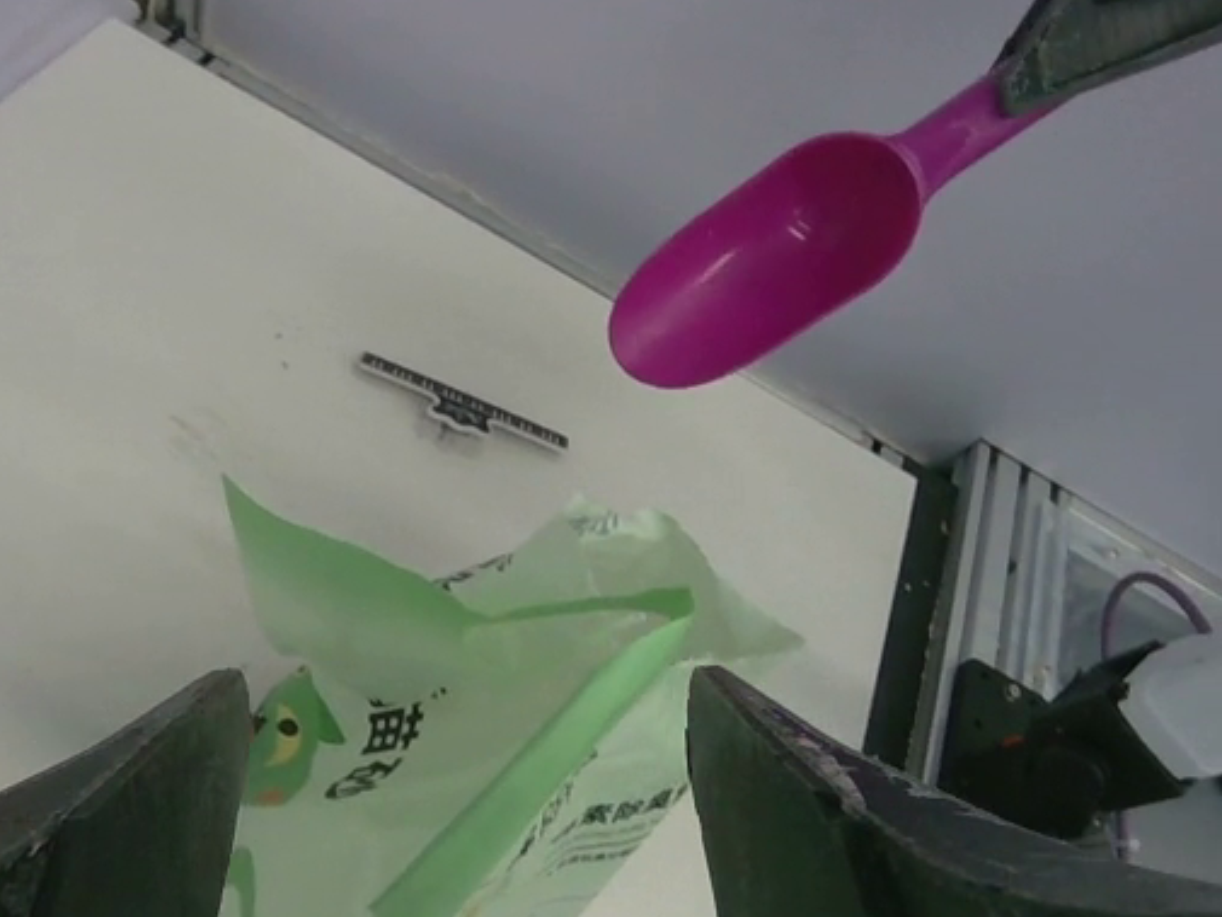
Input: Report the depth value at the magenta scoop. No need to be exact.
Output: around 35 centimetres
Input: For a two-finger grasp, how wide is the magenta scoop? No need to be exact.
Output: around 6 centimetres
